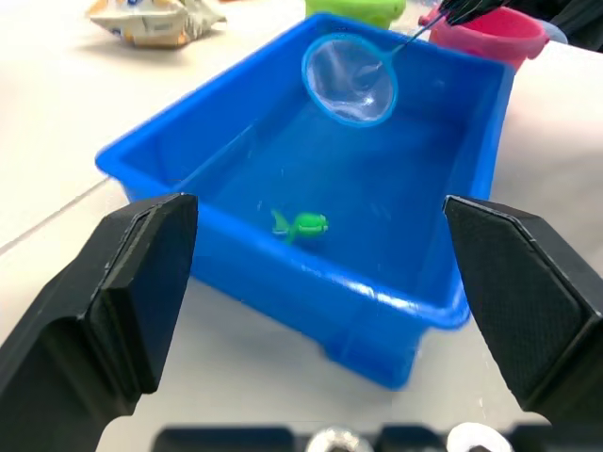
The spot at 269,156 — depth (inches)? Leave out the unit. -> 11.4
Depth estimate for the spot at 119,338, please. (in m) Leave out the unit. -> 0.060
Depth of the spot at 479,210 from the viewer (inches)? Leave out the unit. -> 3.2
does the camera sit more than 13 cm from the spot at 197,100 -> Yes.
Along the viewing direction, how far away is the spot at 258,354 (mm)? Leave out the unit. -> 196
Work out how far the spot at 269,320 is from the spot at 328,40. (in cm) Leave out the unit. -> 22.2
